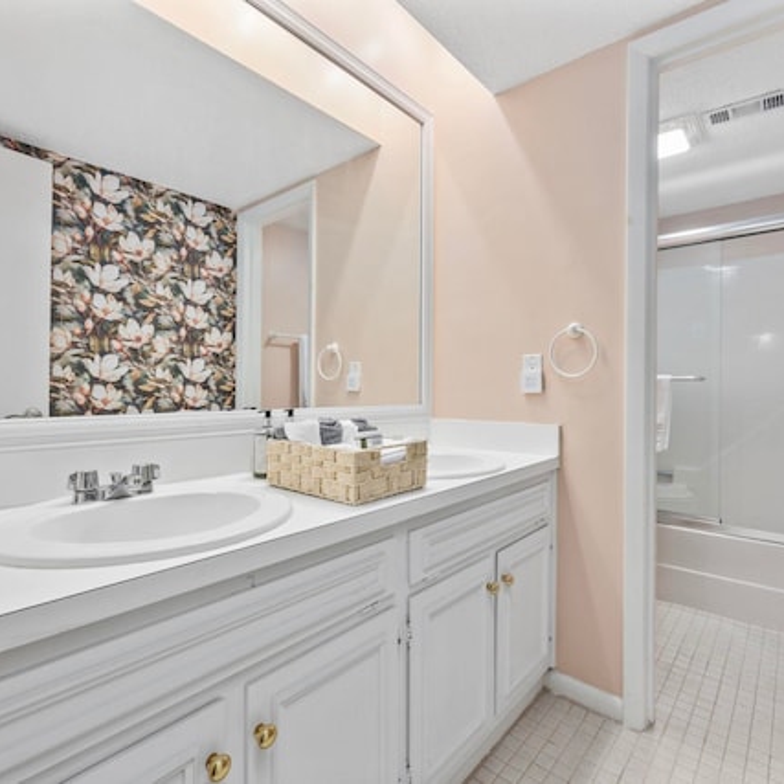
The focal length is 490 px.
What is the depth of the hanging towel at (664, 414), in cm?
238.9
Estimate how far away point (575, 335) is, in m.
1.637
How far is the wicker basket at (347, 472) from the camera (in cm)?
109.0
